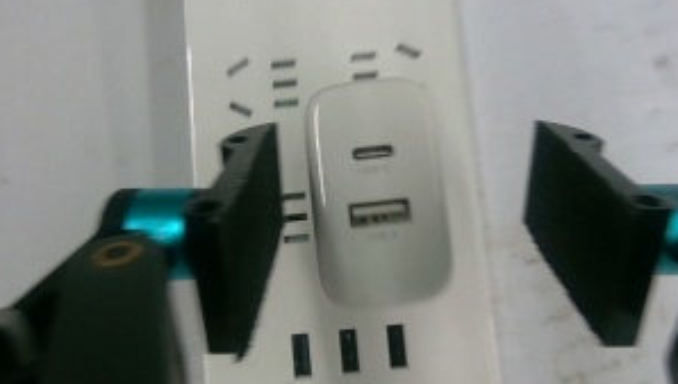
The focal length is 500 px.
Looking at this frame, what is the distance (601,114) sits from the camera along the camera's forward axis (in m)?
0.178

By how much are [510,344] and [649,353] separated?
49 mm

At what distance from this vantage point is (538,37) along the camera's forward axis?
18.4 centimetres

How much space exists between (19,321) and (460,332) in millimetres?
111

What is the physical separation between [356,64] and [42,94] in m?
0.124

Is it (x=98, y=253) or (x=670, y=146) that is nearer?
(x=98, y=253)

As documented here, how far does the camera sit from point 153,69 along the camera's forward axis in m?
0.192

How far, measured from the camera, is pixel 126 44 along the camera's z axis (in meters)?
0.194

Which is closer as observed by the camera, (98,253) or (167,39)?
(98,253)

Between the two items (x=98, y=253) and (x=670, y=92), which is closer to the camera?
(x=98, y=253)

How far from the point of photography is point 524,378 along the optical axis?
16.9cm

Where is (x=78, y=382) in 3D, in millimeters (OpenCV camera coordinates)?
(-27, 20, 54)

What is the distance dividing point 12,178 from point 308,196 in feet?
0.389

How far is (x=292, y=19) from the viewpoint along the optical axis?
15.9 centimetres

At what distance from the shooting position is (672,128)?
17.6cm

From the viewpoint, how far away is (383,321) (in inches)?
5.72

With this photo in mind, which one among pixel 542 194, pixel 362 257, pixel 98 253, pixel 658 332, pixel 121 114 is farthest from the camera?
pixel 121 114

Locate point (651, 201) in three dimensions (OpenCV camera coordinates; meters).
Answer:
(0.051, 0.001, 0.078)

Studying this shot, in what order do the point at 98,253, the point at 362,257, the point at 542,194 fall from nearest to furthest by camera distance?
1. the point at 98,253
2. the point at 542,194
3. the point at 362,257

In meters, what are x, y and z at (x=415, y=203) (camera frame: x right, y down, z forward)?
(0.021, 0.003, 0.132)

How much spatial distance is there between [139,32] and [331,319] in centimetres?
13.3

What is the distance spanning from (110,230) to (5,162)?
0.138 metres

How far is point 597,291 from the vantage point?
86mm
